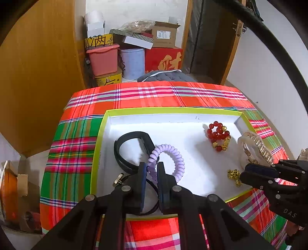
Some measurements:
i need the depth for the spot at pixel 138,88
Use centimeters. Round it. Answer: Roughly 28cm.
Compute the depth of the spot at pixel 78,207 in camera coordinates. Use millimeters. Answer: 53mm, roughly.
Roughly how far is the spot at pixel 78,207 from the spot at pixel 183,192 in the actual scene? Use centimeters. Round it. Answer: The distance is about 7cm.
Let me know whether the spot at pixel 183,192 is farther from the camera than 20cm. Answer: No.
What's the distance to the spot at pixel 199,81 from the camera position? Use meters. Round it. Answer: 1.51m.
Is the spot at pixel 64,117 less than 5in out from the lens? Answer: No.
